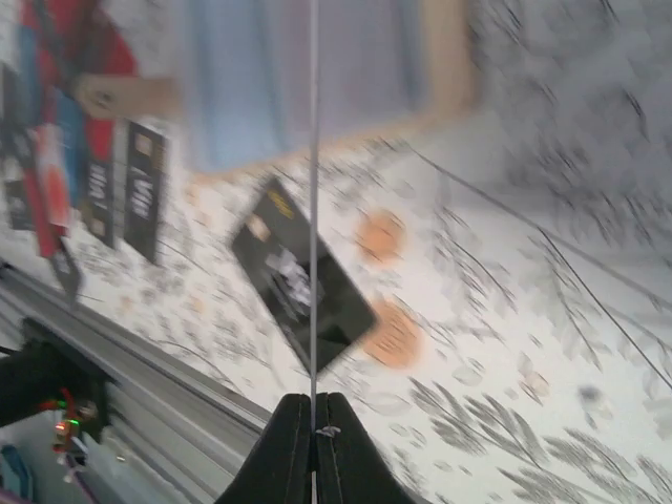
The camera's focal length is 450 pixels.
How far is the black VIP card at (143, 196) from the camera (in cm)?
30.4
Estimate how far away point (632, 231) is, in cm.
12.1
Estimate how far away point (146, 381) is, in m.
0.335
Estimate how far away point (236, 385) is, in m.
0.258
